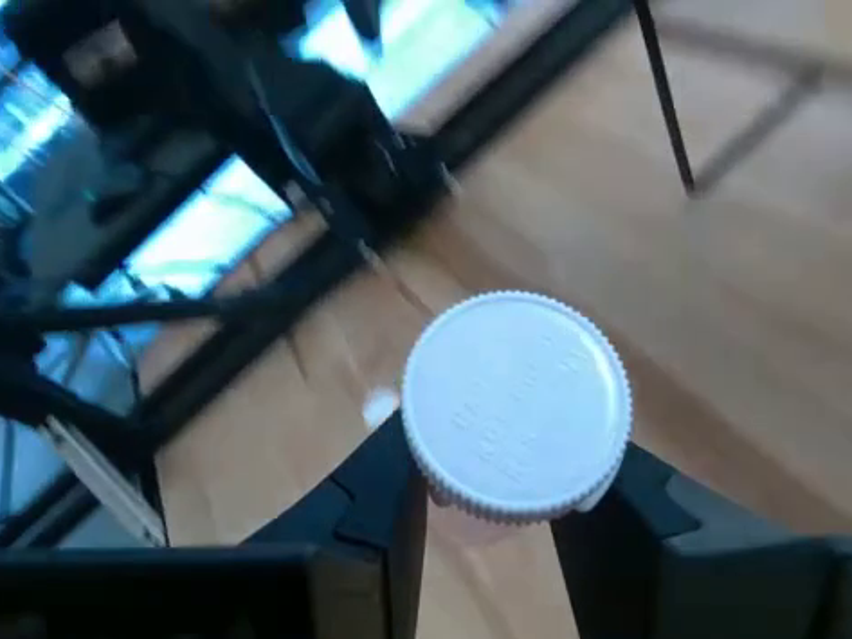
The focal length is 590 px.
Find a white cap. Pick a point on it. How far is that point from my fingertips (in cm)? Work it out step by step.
Where the fingertips would meet: at (489, 423), depth ≈ 10.9 cm
White cap: at (516, 386), depth ≈ 6.9 cm
Ahead = object depth - fingertip depth = 6.9 - 10.9 = -4.0 cm
Right of the fingertips ≈ -0.1 cm
Down from the fingertips ≈ -1.1 cm
Total distance = √(ahead² + right² + down²) = √((-4.0)² + (-0.1)² + (-1.1)²) = 4.1 cm
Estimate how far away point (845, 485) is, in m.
0.29
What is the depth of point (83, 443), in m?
0.54
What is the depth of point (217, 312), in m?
0.55
